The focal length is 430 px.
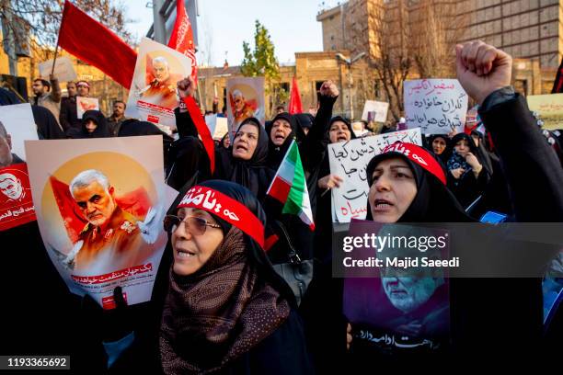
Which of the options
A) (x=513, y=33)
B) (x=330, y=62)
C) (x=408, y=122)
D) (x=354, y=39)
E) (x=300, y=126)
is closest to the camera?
(x=300, y=126)

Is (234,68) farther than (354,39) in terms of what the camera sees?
Yes

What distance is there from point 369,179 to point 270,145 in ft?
7.28

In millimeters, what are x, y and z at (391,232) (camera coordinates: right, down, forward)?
(448, 182, 1737)

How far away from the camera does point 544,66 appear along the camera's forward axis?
39.8m

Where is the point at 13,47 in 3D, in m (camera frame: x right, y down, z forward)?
(-4.96, -2.59, 7.88)

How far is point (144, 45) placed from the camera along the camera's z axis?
3.30 m

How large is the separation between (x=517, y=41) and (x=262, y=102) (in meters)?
44.1

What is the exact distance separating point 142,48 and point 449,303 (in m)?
2.87

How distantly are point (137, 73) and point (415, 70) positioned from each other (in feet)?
79.3

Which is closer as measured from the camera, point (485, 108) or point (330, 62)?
point (485, 108)

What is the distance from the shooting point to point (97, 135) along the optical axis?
196 inches

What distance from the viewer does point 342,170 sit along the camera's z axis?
3.94 m

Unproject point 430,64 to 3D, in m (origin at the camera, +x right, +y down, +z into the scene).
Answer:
(7.70, -6.37, 22.09)

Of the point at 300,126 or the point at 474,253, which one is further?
the point at 300,126

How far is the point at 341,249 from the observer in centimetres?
181

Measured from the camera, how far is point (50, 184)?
1894 mm

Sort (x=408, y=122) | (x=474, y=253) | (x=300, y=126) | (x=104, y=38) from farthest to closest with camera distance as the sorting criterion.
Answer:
(x=408, y=122) > (x=300, y=126) > (x=104, y=38) > (x=474, y=253)

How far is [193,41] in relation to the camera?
4.30 metres

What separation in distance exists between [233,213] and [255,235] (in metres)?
0.14

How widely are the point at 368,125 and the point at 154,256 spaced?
35.6 ft

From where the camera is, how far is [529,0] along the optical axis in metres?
38.8

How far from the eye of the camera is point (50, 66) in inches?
305
